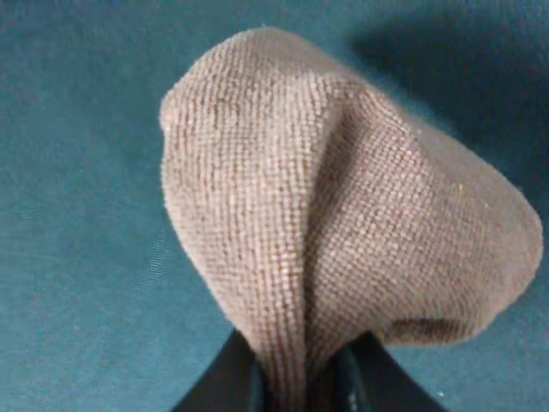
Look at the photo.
1. Depth reading at pixel 506,142?
Approximately 0.317 metres.
2. For pixel 130,202 and pixel 506,63, whose distance to the camera is larger?
Pixel 130,202.
3. In the actual world, pixel 130,202 is how far from pixel 506,63?
Approximately 0.263 metres.
4. Camera distance of pixel 206,39?
Approximately 0.342 metres.
